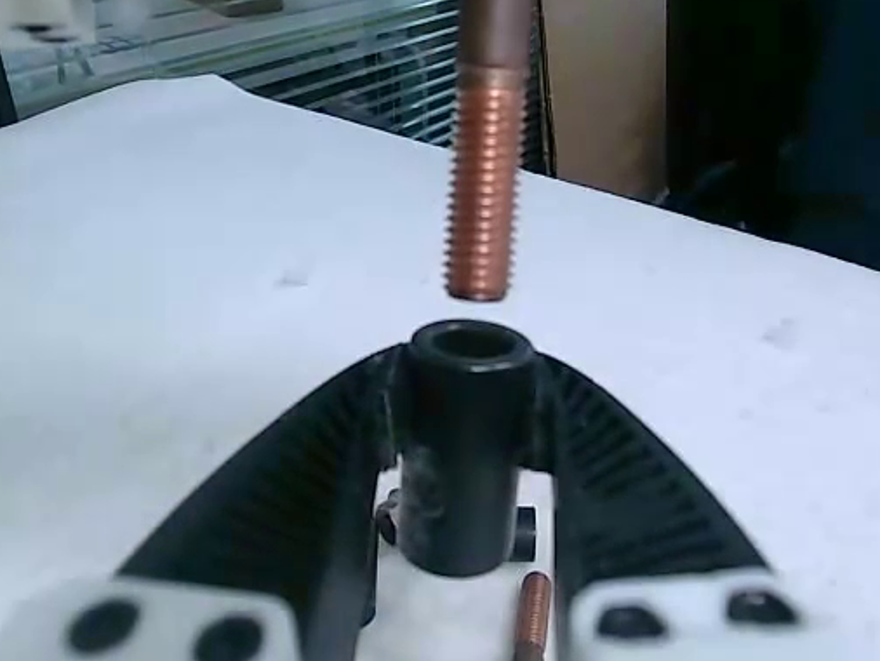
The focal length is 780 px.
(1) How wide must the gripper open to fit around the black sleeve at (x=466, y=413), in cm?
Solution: Around 2.1 centimeters, I'd say.
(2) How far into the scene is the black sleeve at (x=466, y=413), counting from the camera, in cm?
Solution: About 12.0 centimeters from the camera.
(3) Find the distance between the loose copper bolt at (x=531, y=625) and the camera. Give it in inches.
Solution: Estimated at 8.6 inches.
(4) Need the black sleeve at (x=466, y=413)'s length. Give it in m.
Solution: Maybe 0.042 meters.
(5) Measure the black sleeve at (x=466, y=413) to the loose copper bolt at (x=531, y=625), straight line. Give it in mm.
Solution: I get 127 millimeters.
